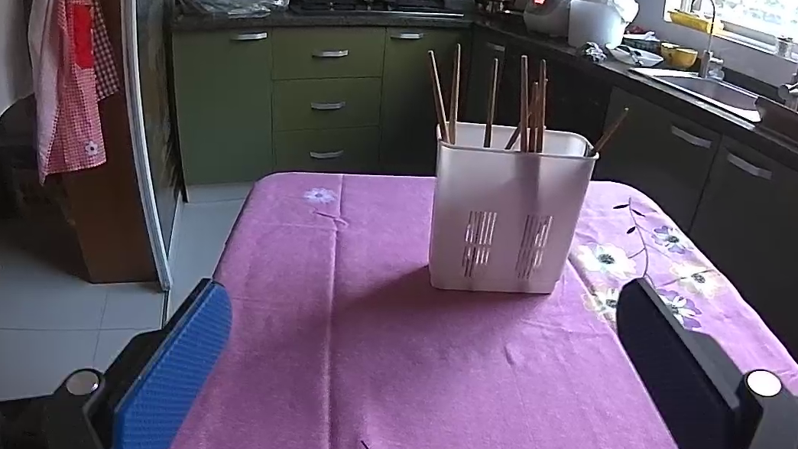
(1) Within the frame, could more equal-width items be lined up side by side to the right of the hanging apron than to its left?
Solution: yes
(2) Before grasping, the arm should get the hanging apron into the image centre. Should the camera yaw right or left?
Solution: left
